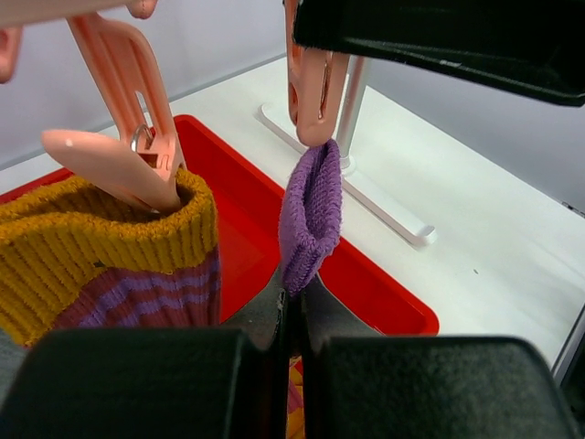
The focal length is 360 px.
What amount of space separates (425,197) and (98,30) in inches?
21.94

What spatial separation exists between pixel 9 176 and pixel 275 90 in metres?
0.47

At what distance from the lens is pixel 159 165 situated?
9.1cm

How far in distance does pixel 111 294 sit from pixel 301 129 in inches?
3.20

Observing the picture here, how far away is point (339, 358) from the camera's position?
0.03 metres

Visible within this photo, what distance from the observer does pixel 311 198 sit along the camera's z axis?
4.63 inches

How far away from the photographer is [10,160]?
21.37 inches

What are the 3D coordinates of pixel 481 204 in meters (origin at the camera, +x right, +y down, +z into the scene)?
(0.297, -0.027, 0.575)

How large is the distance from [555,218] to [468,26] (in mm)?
611

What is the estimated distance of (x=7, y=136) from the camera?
20.69 inches

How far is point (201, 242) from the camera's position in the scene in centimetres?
10.4

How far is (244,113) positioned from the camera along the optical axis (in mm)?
653

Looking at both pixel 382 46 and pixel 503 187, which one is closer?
pixel 382 46

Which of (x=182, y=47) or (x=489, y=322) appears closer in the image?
(x=489, y=322)

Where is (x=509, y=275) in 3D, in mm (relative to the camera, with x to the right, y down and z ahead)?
(296, 77, 496)

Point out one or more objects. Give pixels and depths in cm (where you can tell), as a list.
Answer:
- clip (310, 87): 11.4 cm
- mustard sock (101, 241)
- purple sock (310, 215): 11.3 cm

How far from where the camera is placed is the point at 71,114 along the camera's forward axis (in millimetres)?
572

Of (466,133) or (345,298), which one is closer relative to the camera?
(345,298)
